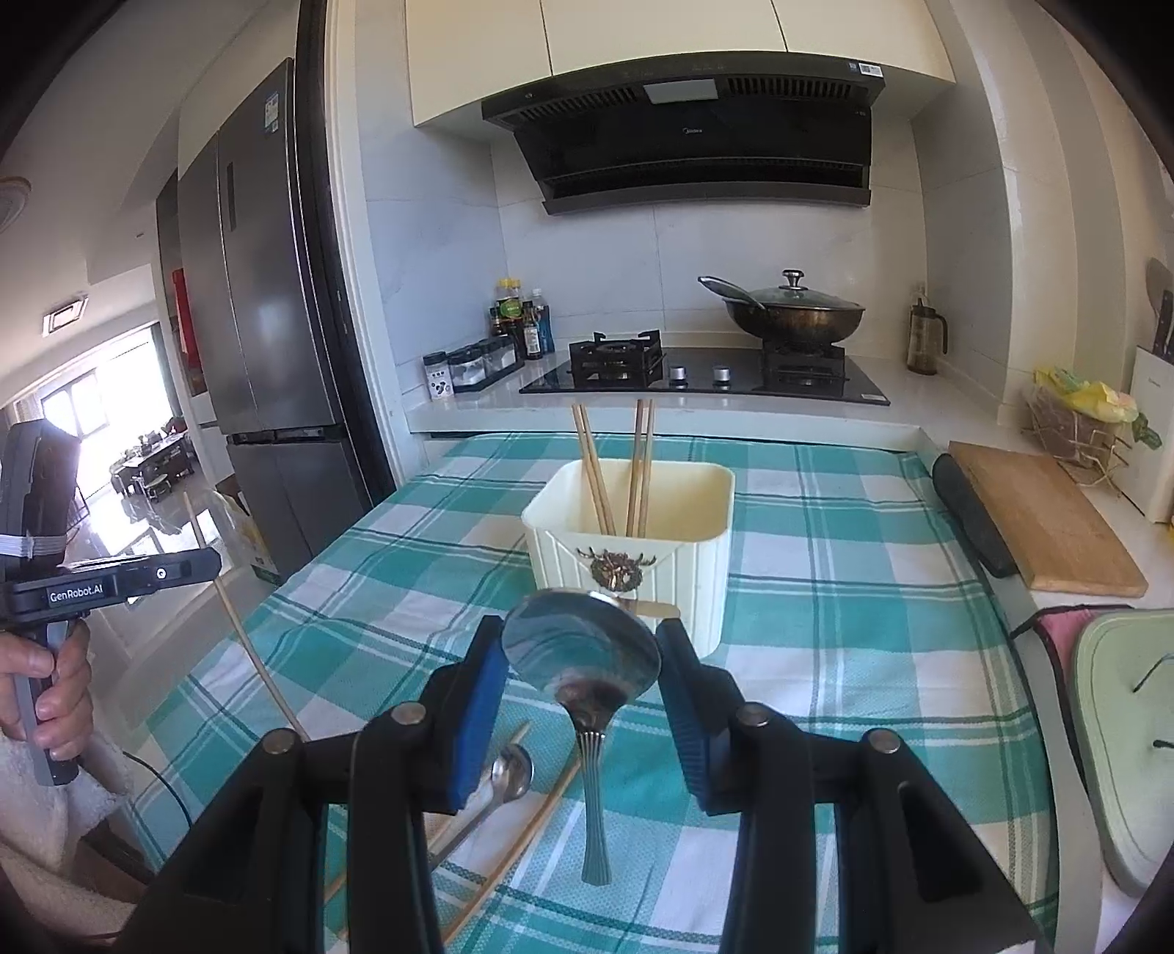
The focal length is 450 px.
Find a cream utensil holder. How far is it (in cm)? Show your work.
Position in the image: (679, 564)
Endpoints: (528, 548), (729, 561)
Apparent span = sqrt((729 - 528)^2 + (561 - 548)^2) = 201 px
True span ≈ 15.1 cm
Depth = focal length * true span / apparent span = 450 * 15.1 / 201 = 33.8 cm
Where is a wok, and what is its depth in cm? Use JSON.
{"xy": [789, 312], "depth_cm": 72.9}
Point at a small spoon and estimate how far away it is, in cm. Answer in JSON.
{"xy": [511, 773], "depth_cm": 26.9}
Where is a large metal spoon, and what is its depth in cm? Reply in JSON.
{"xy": [572, 643], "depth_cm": 10.7}
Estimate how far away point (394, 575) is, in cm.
51.2
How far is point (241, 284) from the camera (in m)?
0.881
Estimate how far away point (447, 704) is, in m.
0.078
